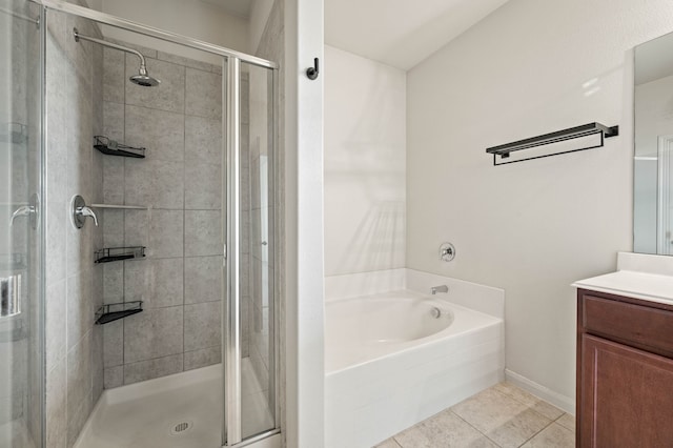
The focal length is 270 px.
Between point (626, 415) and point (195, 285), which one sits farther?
point (195, 285)

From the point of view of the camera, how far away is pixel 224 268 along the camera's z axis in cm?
130

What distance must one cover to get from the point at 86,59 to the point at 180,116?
54cm

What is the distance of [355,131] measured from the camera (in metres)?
2.39

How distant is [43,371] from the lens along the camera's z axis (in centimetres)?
102

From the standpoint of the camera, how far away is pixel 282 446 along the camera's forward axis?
4.26 ft

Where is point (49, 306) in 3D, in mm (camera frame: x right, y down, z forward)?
(-1175, 339, 1103)

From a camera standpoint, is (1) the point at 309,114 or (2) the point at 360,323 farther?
(2) the point at 360,323

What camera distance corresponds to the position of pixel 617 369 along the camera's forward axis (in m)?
1.02

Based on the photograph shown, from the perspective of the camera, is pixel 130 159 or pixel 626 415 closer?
pixel 626 415

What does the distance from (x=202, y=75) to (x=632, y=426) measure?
278 centimetres

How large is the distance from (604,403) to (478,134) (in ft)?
5.52

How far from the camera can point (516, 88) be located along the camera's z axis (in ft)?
5.89

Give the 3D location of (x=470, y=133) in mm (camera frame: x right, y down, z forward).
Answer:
(1035, -702, 2074)

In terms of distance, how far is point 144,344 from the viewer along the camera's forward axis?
185 cm

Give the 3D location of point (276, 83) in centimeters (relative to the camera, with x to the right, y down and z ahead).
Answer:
(-31, -73, 139)

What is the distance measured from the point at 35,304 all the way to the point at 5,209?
0.36m

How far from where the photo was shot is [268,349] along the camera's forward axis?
1382 millimetres

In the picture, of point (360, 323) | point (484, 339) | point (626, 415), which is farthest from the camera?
point (360, 323)

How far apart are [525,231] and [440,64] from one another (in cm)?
155

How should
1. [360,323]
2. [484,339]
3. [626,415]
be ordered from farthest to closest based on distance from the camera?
[360,323] → [484,339] → [626,415]

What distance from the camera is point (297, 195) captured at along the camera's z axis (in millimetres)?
1184

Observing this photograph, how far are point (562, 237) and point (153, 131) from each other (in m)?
2.69
